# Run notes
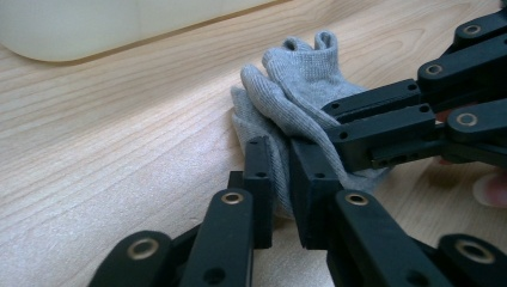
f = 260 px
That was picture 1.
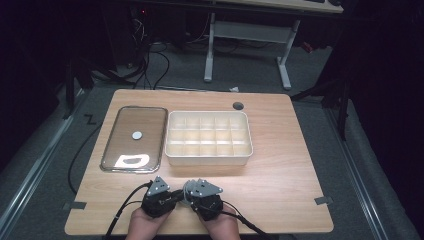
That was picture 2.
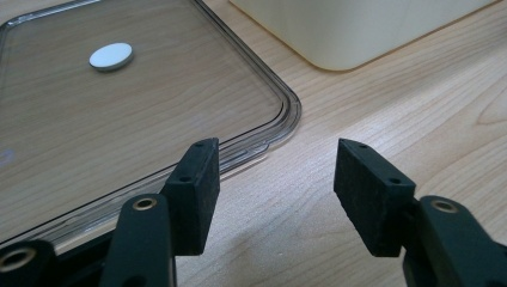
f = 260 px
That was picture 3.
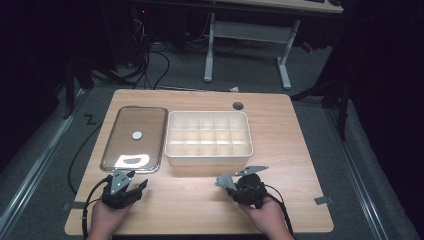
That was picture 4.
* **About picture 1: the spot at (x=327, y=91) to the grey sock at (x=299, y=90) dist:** 2.3 cm
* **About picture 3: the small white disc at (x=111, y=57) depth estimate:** 21.6 cm
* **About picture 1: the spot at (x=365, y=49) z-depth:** 20.4 cm
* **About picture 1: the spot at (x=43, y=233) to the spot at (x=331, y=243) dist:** 9.4 cm
